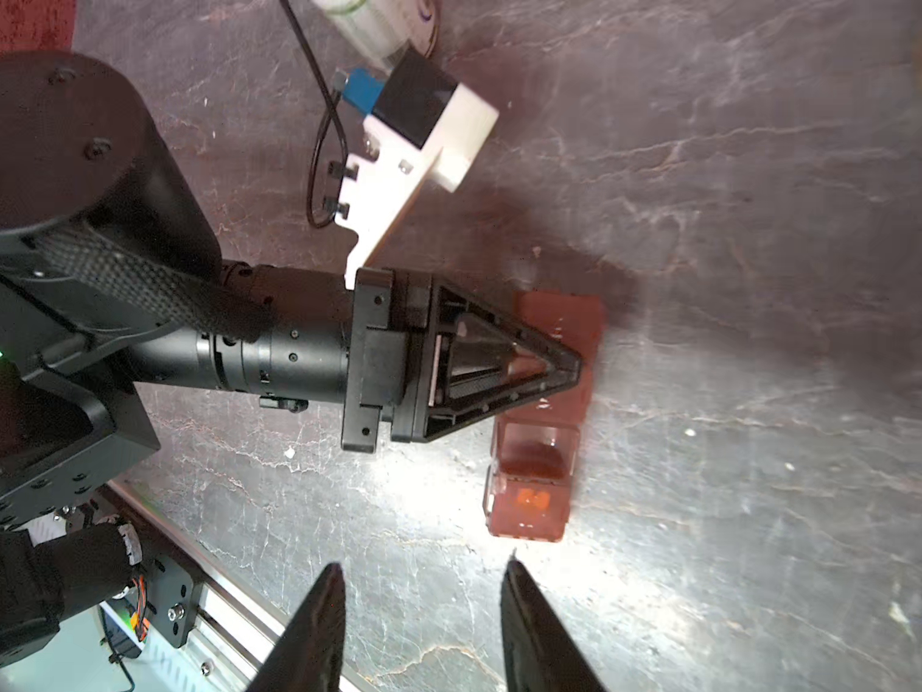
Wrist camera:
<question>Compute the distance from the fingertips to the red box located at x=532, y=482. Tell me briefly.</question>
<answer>Around 119 millimeters to the red box located at x=532, y=482.</answer>
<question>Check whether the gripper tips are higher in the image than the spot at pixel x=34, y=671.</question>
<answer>Yes.</answer>
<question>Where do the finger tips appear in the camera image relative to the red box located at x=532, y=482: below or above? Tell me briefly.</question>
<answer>In the camera image, the finger tips are below the red box located at x=532, y=482.</answer>
